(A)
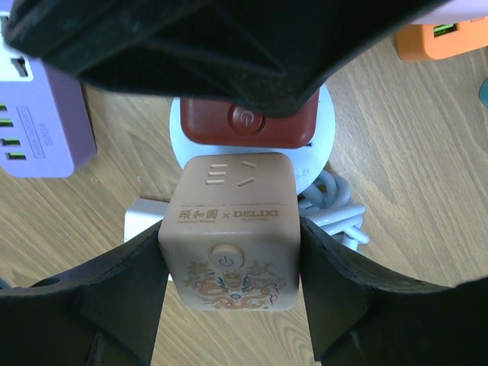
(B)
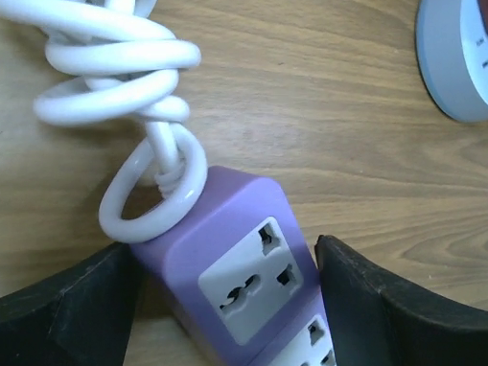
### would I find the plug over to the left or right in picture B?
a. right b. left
a

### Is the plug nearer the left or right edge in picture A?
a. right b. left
b

